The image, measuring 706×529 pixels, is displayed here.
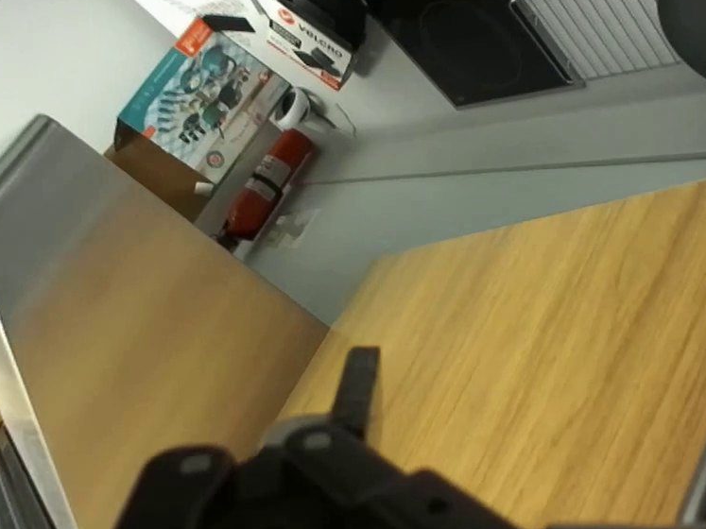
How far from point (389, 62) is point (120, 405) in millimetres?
1006

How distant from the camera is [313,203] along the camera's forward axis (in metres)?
1.747

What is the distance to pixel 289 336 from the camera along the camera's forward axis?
20.74 inches

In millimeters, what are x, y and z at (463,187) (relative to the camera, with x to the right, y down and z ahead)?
(205, -143, 1270)

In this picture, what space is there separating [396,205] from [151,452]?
1014 mm

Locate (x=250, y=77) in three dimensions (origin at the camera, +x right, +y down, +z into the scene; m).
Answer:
(-0.223, -0.416, 1.591)

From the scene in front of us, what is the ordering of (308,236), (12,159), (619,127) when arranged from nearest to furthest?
1. (12,159)
2. (619,127)
3. (308,236)

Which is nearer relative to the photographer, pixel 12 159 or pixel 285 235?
pixel 12 159

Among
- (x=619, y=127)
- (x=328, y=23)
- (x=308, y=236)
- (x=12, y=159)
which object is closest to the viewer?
(x=12, y=159)

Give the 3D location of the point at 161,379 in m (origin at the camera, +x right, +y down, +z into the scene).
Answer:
(-0.126, 0.077, 0.476)

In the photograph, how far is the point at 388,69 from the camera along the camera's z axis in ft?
4.408

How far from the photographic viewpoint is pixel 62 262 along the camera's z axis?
0.444 metres

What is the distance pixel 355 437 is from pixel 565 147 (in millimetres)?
1062

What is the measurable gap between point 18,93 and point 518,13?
1273 mm

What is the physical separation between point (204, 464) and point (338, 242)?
143.6 cm

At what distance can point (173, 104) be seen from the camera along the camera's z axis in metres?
1.588

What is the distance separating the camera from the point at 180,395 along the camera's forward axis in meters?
0.483

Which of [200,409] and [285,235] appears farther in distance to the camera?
[285,235]

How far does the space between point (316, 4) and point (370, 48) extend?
0.173m

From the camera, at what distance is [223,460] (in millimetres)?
111

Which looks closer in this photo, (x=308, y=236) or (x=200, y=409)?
(x=200, y=409)

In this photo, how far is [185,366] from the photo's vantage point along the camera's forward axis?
48.4 cm

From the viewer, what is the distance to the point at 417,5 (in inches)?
44.34
